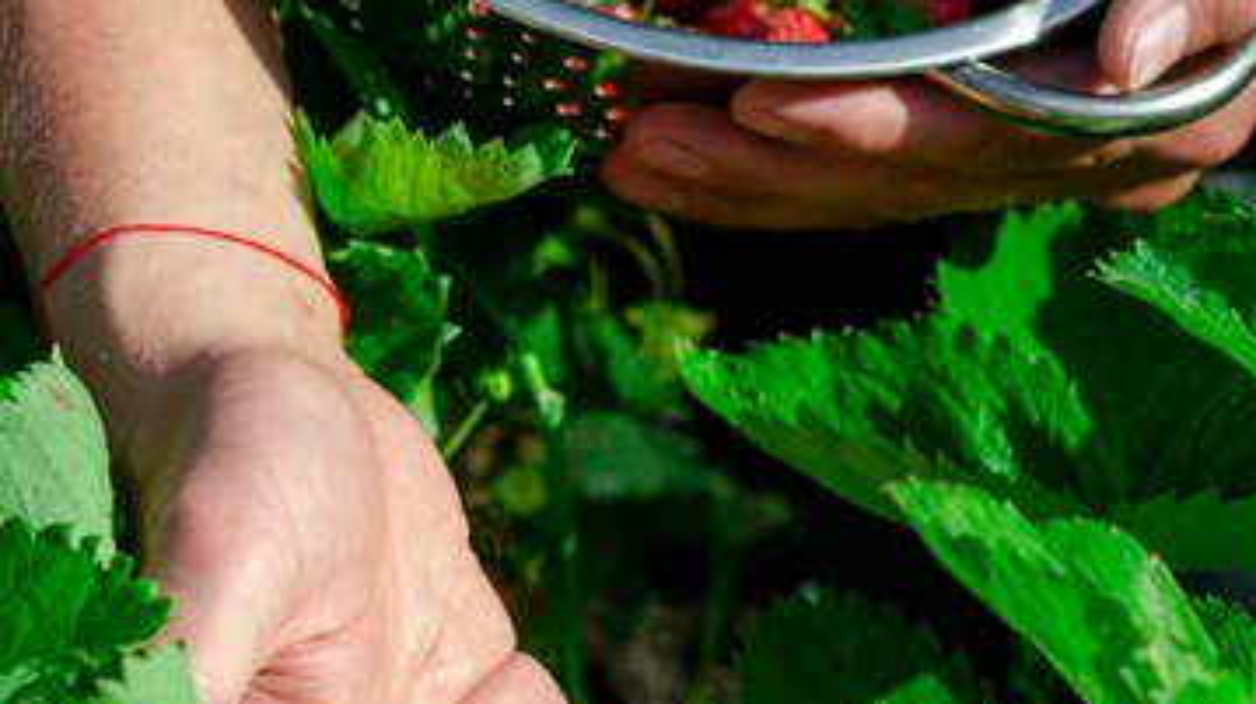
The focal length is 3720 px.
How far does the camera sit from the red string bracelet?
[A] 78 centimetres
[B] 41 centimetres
A
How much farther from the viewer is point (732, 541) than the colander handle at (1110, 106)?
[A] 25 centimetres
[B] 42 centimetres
A
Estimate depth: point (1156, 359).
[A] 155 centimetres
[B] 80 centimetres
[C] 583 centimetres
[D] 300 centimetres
B
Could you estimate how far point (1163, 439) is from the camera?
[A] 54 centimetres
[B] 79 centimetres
B
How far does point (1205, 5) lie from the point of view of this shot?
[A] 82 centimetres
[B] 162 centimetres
A
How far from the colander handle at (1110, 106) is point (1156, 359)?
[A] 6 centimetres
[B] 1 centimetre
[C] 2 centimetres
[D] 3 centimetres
A
